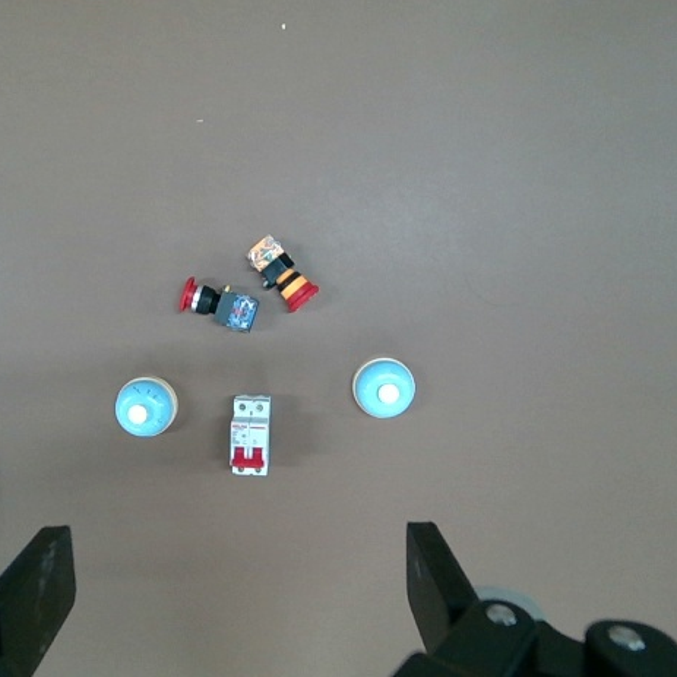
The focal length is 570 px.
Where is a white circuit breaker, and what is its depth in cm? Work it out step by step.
Location: (249, 458)
Edge pixels: (248, 474), (251, 395)
Apparent size = sqrt((251 - 248)^2 + (474 - 395)^2) = 79 px
Actual size ≈ 7.7 cm
Depth = focal length * actual size / apparent size = 570 * 7.7 / 79 = 55.6 cm
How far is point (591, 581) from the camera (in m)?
0.611
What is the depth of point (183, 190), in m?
0.594
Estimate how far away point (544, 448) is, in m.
0.602
